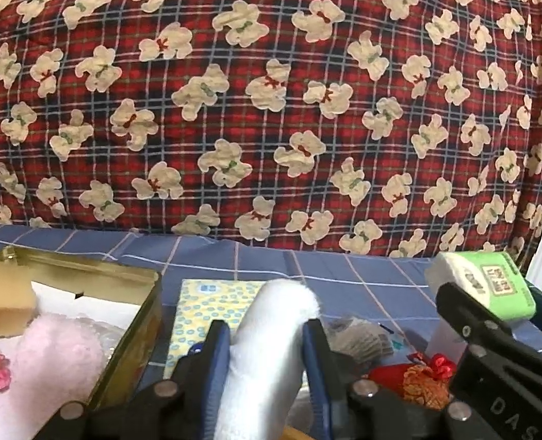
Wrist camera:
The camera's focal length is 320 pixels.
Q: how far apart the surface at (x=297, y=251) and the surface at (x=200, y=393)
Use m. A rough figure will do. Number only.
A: 0.43
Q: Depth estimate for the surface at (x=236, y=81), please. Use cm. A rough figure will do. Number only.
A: 41
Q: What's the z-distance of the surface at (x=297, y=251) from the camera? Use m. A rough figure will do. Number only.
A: 0.50
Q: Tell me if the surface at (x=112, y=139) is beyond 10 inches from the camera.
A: yes
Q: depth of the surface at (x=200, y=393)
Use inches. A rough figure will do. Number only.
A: 3
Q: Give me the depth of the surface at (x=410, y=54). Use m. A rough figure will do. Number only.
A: 0.43
